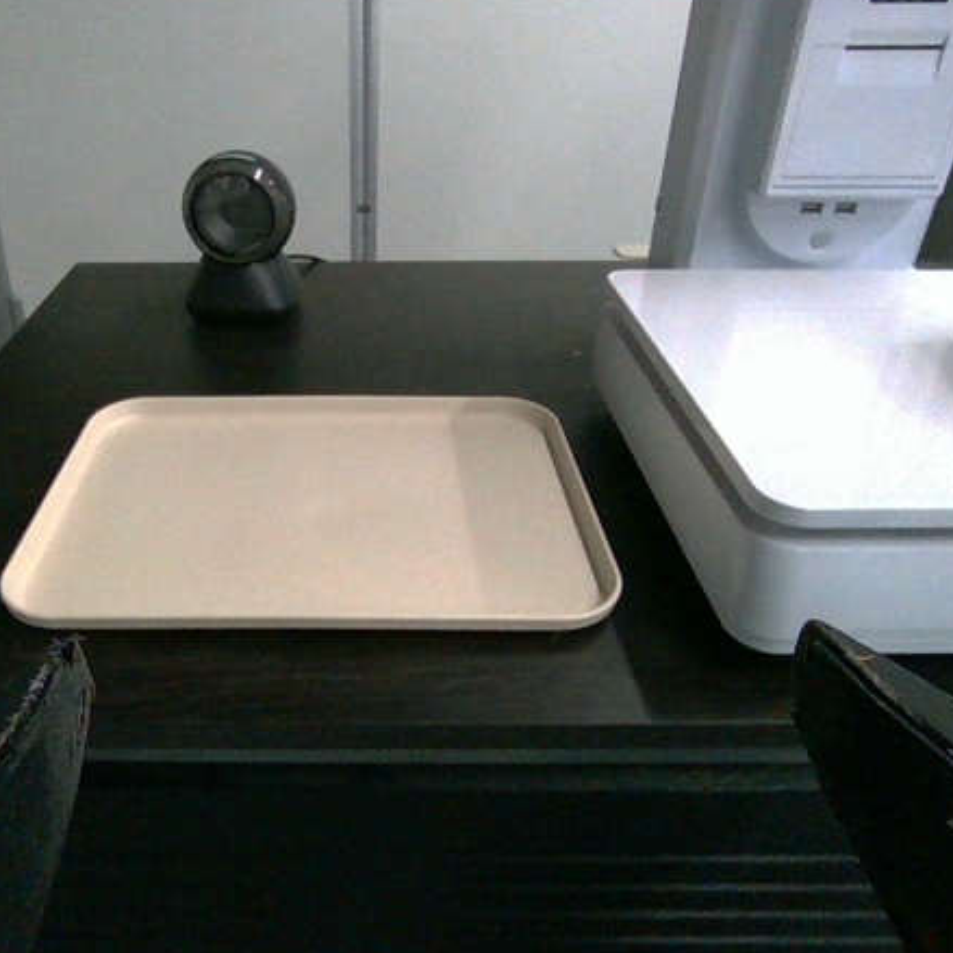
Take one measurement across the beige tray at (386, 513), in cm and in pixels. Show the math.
Actual span ≈ 30.3 cm
Endpoints: (37, 513), (593, 513)
Span in pixels = 593 - 37 = 556 px
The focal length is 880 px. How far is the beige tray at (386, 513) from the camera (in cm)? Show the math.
Distance = focal length · actual span / span in pixels = 880 · 30.3 / 556 = 48.0 cm
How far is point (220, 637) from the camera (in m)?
0.411
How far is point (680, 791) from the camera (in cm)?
36.0
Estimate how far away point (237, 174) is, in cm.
69.2
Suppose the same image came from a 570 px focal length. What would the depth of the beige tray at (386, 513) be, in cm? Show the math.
Distance = focal length · actual span / span in pixels = 570 · 30.3 / 556 = 31.1 cm
